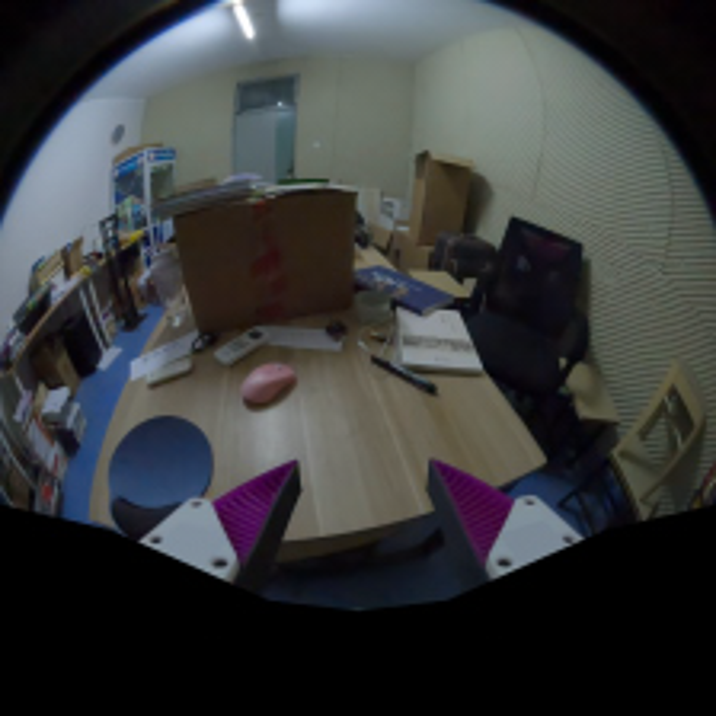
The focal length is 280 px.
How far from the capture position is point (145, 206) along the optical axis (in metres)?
2.148

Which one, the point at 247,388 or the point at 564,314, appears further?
the point at 564,314

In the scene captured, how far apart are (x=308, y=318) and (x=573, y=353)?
99.4 cm

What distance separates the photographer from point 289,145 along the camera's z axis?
112.16 inches

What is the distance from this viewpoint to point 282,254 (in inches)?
23.12

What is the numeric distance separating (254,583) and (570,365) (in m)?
1.203

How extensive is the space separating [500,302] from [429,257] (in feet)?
2.990

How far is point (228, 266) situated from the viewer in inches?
21.88

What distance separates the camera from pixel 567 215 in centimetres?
112.6

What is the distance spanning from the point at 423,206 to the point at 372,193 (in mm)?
1583

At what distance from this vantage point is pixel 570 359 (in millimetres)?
875

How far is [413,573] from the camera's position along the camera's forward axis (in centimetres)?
82.5

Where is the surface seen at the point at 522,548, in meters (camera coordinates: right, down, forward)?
(0.054, 0.063, 0.063)

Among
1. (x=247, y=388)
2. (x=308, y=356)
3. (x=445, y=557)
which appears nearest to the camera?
(x=247, y=388)

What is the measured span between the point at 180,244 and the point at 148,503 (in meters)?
0.511

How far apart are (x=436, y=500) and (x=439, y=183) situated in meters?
2.358

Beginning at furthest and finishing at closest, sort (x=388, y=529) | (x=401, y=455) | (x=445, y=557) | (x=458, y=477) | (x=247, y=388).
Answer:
(x=445, y=557)
(x=247, y=388)
(x=401, y=455)
(x=388, y=529)
(x=458, y=477)

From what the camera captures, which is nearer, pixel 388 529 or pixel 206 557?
pixel 206 557

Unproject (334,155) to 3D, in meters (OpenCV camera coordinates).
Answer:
(-0.333, -2.740, 3.048)

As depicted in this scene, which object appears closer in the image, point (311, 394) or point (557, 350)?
point (311, 394)

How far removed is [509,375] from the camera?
1018mm

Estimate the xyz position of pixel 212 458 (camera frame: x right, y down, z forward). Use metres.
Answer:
(-0.226, 0.157, 0.370)

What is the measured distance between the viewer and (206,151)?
259.0 cm
